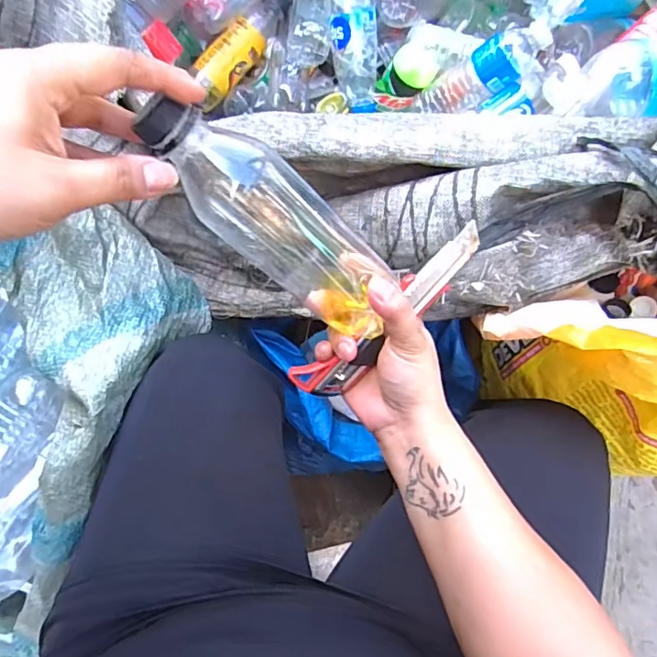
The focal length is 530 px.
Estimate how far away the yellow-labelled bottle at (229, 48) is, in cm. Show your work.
Edges: (278, 0), (201, 83)
Real size ≈ 15.9 cm
Size in pixels = √((278 − 201)² + (83 − 0)²) = 113 px
Depth = focal length × real size / size in pixels = 530 × 15.9 / 113 = 74.6 cm
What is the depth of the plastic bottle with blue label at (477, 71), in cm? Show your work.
Edges: (413, 111), (550, 28)
Real size ≈ 19.9 cm
Size in pixels = √((550 − 413)² + (111 − 28)²) = 160 px
Depth = focal length × real size / size in pixels = 530 × 19.9 / 160 = 65.9 cm
